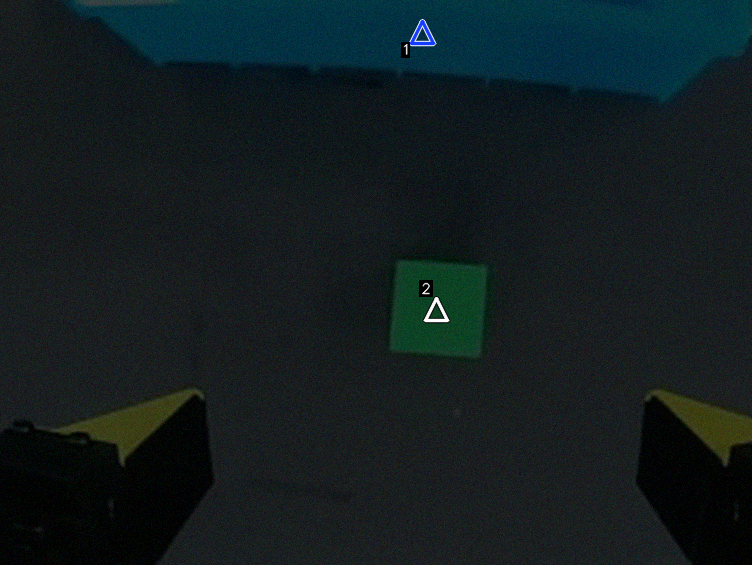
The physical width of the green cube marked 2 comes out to 3.2cm.
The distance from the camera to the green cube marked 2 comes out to 19.0cm.
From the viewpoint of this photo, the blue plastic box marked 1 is 18.6cm away.
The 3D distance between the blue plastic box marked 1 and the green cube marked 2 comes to 8.9cm.
